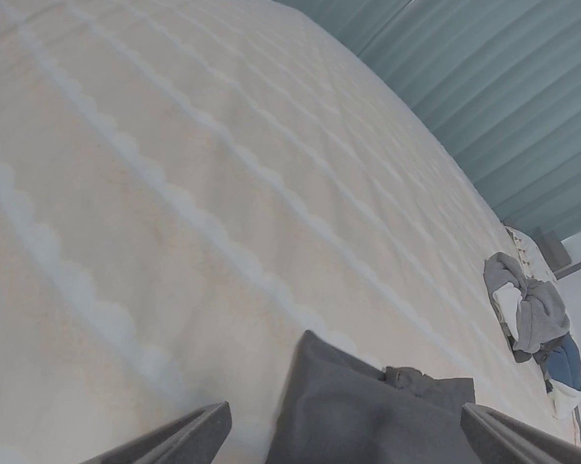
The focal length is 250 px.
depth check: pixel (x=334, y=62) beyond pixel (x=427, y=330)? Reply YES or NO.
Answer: YES.
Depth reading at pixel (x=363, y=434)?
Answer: 10.7 cm.
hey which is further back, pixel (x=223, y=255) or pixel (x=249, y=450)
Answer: Pixel (x=223, y=255).
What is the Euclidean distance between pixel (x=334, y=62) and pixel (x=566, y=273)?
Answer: 158.0 cm.
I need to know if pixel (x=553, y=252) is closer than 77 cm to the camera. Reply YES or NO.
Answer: NO.
